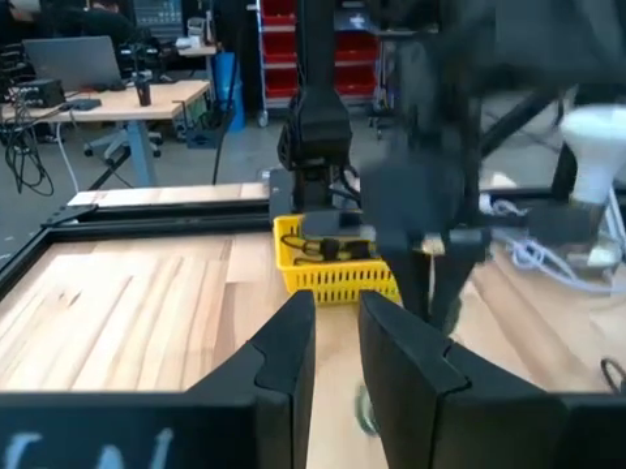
The basket seen at <337, 280> lies roughly 31.2cm from the fingertips.
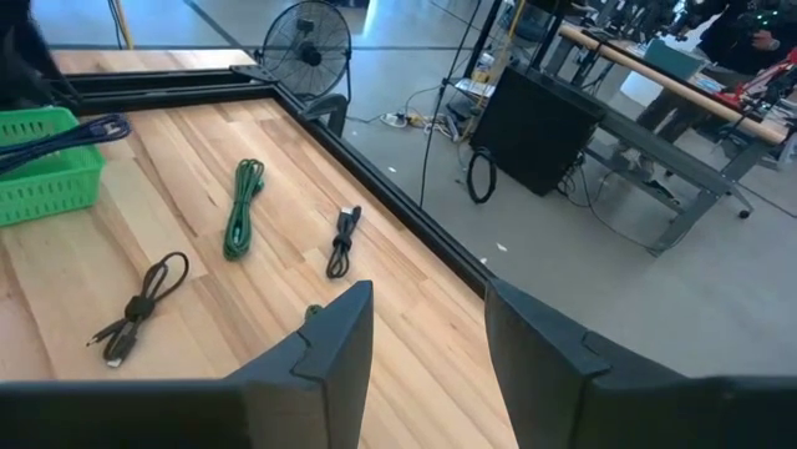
The green basket seen at <51, 186> lies roughly 42.3cm from the fingertips.
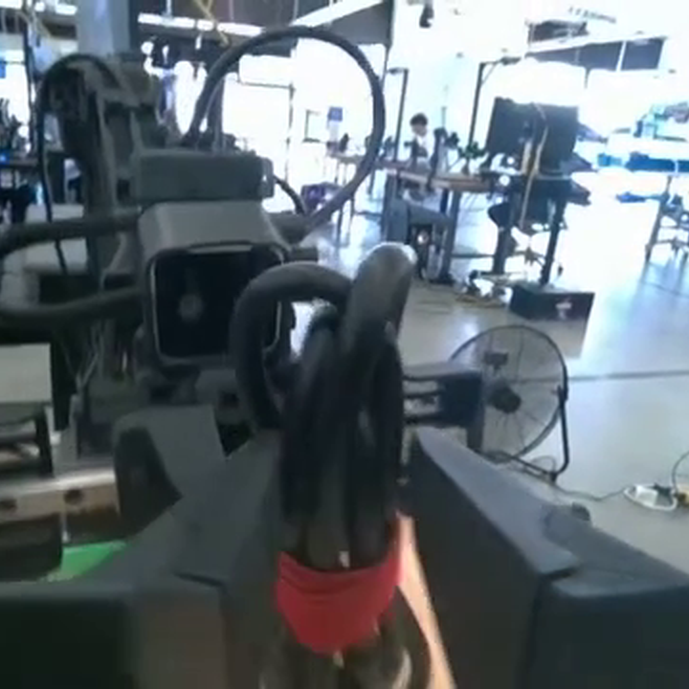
The red strap seen at <332, 601> lies roughly 3.3cm from the fingertips.
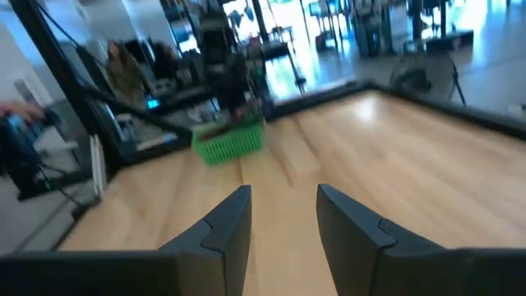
The green basket seen at <240, 142> lies roughly 43.5cm from the fingertips.
